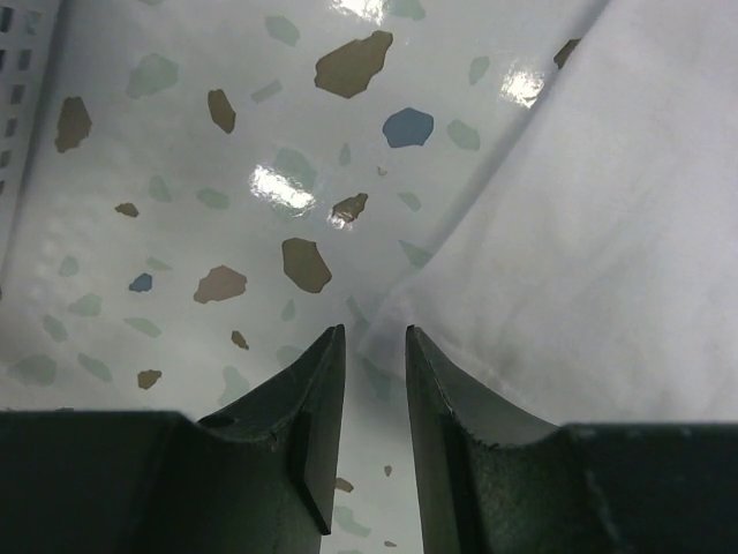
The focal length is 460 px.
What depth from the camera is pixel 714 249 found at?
0.462 ft

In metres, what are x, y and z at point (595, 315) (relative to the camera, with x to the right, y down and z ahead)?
(0.073, 0.011, 0.152)

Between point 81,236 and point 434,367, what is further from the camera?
point 81,236

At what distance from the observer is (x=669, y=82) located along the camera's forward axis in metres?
0.13

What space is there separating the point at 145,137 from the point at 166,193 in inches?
0.76

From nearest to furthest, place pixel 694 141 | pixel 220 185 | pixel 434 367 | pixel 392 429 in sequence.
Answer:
pixel 434 367
pixel 694 141
pixel 220 185
pixel 392 429

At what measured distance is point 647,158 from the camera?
13.6cm

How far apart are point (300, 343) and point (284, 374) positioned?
6.9cm

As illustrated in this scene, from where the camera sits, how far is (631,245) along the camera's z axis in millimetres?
144

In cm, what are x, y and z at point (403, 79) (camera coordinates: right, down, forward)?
(0.8, -6.3, 13.8)

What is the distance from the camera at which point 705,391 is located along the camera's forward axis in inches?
6.10

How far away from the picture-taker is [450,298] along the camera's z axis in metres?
0.16

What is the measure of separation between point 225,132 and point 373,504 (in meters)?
0.15

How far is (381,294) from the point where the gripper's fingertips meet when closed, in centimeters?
1.8

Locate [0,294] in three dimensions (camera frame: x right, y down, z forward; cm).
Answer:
(-15.2, 0.4, 18.1)

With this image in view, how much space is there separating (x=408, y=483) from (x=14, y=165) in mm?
181

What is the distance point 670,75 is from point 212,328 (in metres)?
0.17

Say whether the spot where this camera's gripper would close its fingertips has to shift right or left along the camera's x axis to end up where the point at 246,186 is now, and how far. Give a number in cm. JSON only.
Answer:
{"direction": "left", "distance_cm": 4.4}

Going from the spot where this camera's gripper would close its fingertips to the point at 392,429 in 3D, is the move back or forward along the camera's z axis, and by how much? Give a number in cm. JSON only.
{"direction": "forward", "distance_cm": 2.6}

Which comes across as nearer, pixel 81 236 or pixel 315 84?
pixel 315 84

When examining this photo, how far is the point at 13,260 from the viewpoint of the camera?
0.17 metres

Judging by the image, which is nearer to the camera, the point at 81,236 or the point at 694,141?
the point at 694,141

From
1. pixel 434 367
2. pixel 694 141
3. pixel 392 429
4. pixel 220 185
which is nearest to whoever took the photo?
pixel 434 367

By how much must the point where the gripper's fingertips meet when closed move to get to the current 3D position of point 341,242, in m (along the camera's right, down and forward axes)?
(-0.011, -0.032, 0.007)

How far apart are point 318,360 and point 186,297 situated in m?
0.08

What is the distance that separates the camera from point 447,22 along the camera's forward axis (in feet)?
0.43

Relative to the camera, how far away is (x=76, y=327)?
181mm
